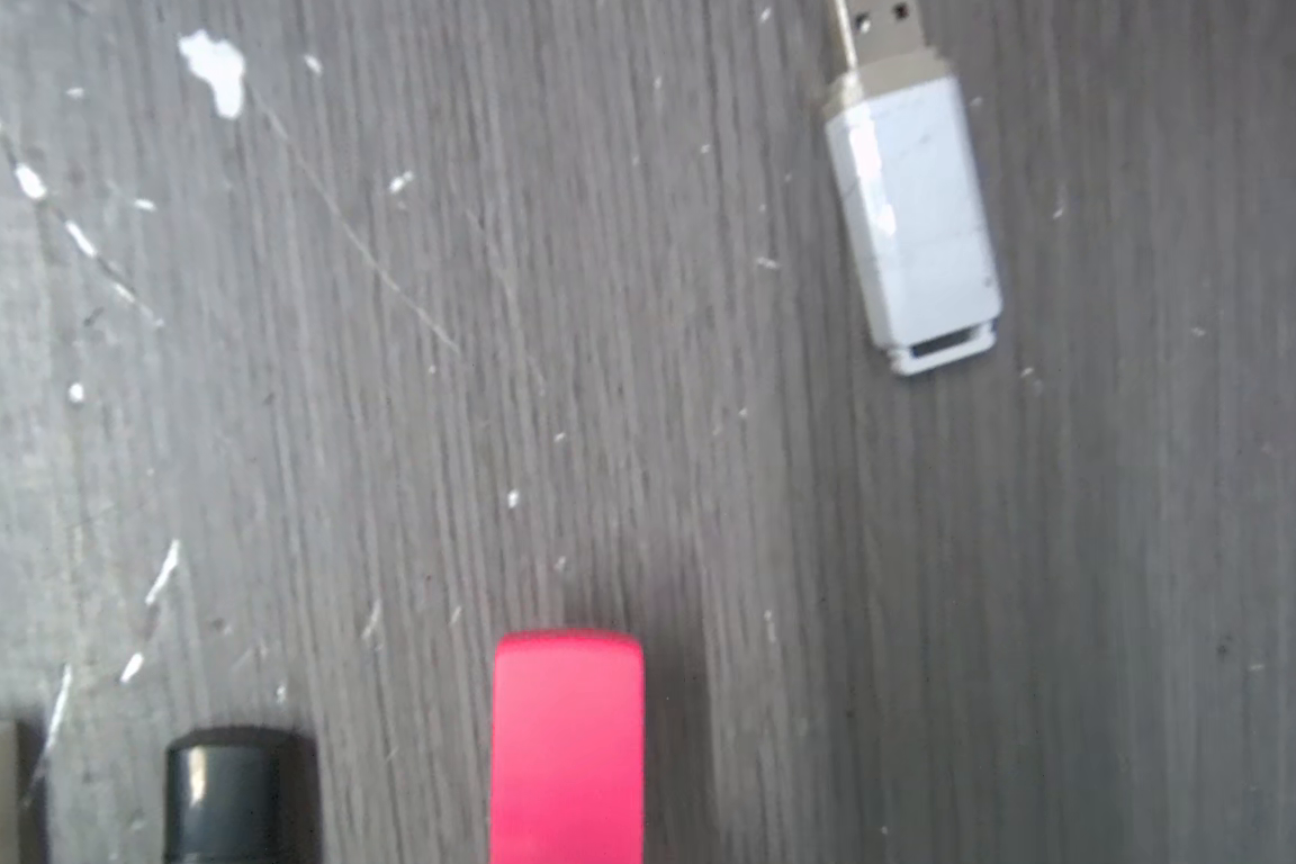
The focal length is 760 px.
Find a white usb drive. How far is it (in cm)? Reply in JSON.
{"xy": [911, 190], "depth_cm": 11.0}
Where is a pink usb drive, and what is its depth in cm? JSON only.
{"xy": [566, 846], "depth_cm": 8.5}
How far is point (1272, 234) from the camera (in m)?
0.13
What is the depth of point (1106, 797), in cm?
13.0
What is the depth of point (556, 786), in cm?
8.4
